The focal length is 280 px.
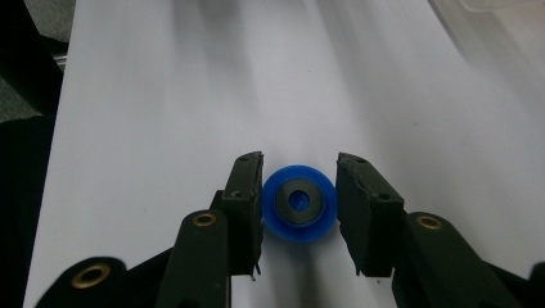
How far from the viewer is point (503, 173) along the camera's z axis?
0.120 metres

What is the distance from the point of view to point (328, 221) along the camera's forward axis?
8.4 centimetres

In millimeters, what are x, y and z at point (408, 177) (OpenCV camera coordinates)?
(59, 10, 120)

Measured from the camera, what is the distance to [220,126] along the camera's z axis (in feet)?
0.438

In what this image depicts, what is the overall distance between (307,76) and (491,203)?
0.099 meters

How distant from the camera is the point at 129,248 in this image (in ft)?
0.363

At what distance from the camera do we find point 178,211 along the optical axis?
11.7 cm

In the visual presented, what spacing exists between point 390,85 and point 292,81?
1.95 inches

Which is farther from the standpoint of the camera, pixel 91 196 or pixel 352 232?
pixel 91 196

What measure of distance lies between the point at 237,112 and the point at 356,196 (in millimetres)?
79

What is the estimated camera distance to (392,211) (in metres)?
0.067

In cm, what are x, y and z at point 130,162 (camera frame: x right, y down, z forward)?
(-6.5, 0.4, 12.7)

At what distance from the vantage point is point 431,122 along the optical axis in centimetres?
13.1

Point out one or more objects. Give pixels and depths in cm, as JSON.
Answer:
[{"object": "small blue disc", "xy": [298, 205], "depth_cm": 8.7}]

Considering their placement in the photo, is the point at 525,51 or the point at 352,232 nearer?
the point at 352,232

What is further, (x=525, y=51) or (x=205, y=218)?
(x=525, y=51)

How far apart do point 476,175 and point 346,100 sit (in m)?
0.065

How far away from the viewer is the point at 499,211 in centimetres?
11.3
